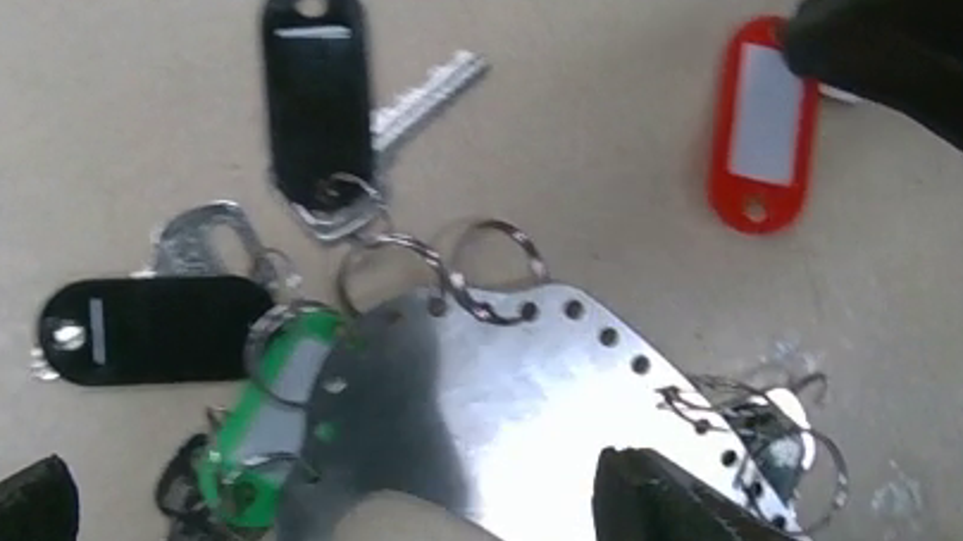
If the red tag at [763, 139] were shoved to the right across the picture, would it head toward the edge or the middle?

The edge.

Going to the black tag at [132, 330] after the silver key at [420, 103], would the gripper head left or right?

Left.

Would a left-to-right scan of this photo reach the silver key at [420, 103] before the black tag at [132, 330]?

No.

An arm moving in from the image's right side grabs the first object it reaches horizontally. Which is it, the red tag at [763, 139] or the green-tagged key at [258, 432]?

The red tag.

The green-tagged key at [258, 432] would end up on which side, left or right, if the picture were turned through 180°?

Right.

